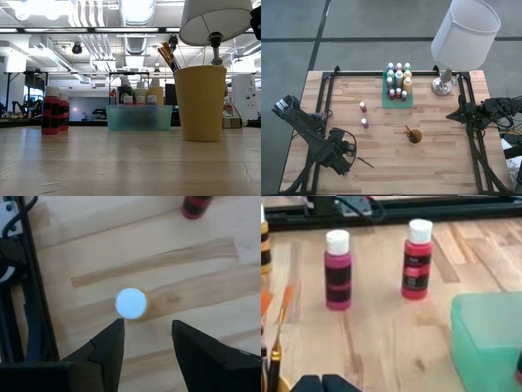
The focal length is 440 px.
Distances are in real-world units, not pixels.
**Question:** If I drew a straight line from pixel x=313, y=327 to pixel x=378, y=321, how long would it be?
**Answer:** around 80 mm

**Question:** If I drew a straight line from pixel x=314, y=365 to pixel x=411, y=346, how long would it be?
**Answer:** around 112 mm

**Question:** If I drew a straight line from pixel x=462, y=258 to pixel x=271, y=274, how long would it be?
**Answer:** around 285 mm

